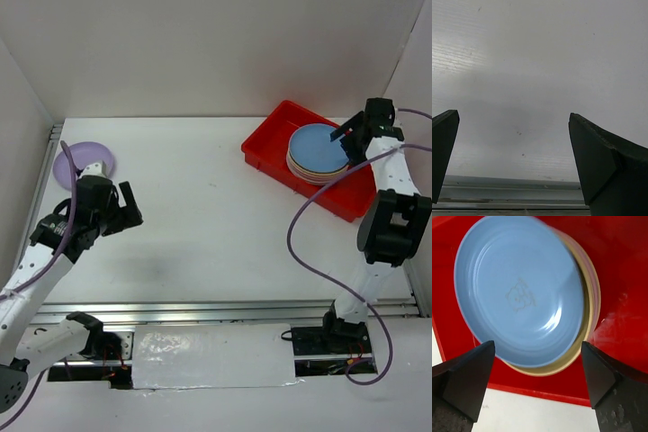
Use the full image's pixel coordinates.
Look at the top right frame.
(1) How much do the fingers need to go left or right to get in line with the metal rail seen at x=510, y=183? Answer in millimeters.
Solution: About 12 millimeters left, I think.
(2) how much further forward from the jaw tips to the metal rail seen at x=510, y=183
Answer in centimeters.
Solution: Estimated 2.5 centimeters.
